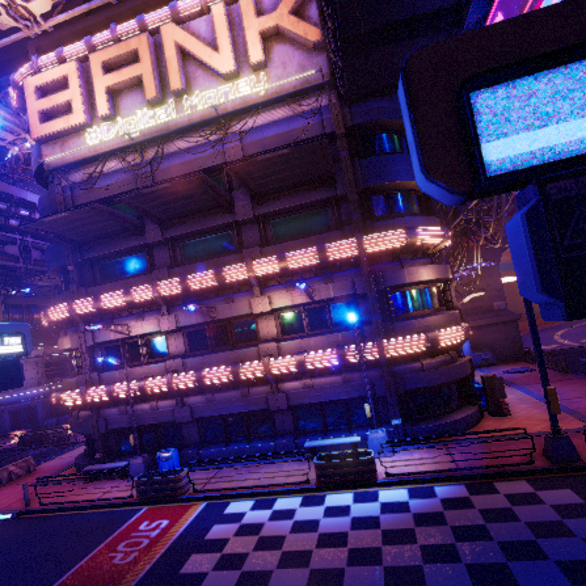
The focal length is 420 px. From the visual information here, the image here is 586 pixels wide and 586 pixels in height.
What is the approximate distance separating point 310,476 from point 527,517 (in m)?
7.59

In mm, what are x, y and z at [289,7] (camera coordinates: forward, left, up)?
(19203, 269, 12645)

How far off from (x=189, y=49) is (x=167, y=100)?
2.50m

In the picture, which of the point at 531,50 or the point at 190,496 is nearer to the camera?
the point at 531,50

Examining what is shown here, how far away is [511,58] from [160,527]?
53.1 feet

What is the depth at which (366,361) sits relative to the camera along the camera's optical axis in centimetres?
1908

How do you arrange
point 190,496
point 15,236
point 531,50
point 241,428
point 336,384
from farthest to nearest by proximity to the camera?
point 15,236 → point 241,428 → point 336,384 → point 190,496 → point 531,50

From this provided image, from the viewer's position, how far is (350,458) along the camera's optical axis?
15.6 meters

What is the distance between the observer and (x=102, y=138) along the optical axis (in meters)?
21.2

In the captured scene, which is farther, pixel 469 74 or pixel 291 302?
pixel 291 302

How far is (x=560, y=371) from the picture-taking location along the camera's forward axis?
2959cm

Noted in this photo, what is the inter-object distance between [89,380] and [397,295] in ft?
54.0

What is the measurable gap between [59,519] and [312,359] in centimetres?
1255

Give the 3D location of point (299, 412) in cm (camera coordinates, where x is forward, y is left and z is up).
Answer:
(2047, -25, -589)

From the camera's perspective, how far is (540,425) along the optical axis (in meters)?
18.7

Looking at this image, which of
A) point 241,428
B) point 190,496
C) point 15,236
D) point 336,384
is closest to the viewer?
point 190,496

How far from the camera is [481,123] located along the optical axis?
8.15ft

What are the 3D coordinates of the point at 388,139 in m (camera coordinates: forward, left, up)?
(21.18, -4.54, 7.41)

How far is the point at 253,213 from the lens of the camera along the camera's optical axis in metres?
20.7

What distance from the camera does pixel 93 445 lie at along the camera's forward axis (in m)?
22.0

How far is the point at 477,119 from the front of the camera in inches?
98.0

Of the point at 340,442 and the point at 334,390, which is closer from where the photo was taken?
the point at 340,442

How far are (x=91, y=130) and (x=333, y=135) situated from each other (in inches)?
491
